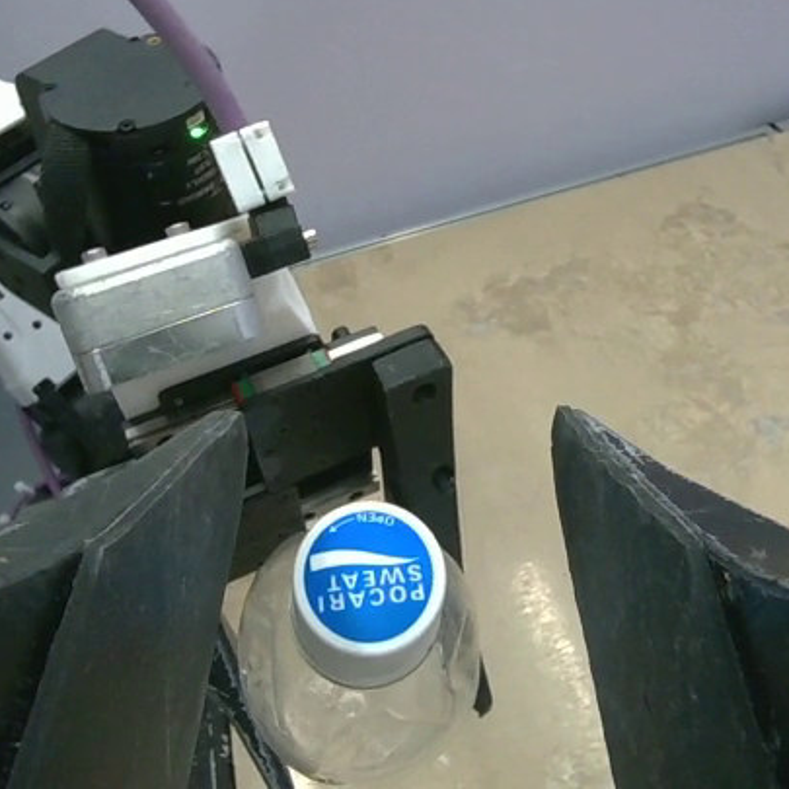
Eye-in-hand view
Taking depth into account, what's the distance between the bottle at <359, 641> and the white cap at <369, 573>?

roughly 1.2 centimetres

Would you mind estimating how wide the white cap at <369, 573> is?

roughly 2.8 centimetres

